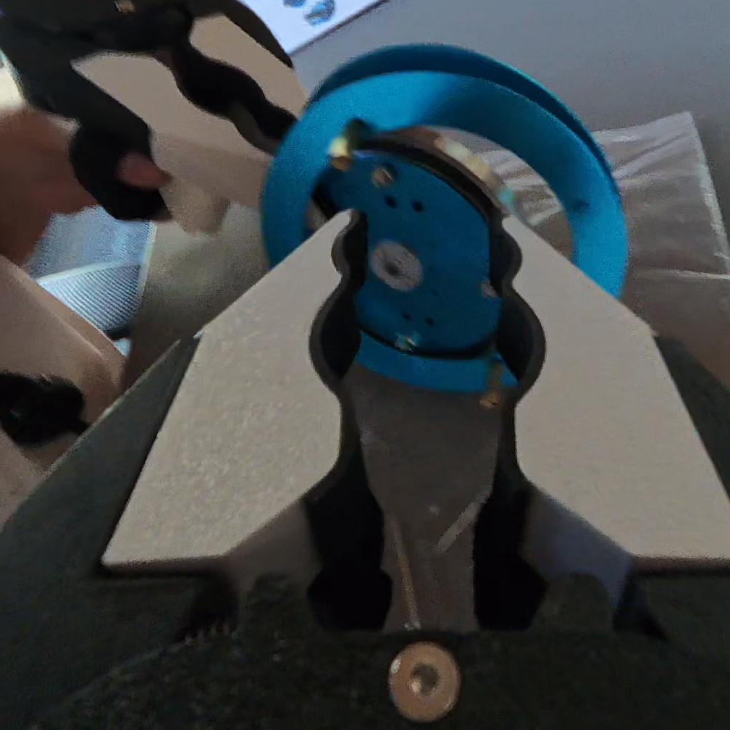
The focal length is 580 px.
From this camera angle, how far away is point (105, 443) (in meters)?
0.083

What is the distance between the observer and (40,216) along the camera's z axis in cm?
30.0

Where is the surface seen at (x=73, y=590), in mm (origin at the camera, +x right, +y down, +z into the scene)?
(-29, 22, 69)

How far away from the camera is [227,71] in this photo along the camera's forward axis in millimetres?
216

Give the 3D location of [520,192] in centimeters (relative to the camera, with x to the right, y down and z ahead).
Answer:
(7.6, -8.5, 26.5)

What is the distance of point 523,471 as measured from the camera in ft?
0.239

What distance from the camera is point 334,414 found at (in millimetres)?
83

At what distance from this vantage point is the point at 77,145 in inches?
8.39

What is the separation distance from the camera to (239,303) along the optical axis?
0.104 meters

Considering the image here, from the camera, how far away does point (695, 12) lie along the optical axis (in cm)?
28.4

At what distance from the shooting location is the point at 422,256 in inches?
6.62
